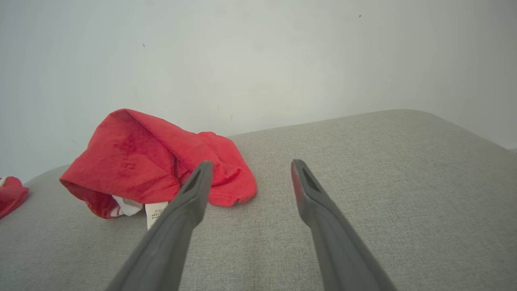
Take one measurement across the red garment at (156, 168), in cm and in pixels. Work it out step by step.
Physical size ≈ 12.2 cm
Endpoints: (151, 115), (160, 202)
Size in pixels = √((160 − 151)² + (202 − 115)²) = 87 px
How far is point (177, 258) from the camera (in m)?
0.07
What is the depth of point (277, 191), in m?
0.26
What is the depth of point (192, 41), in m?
0.53
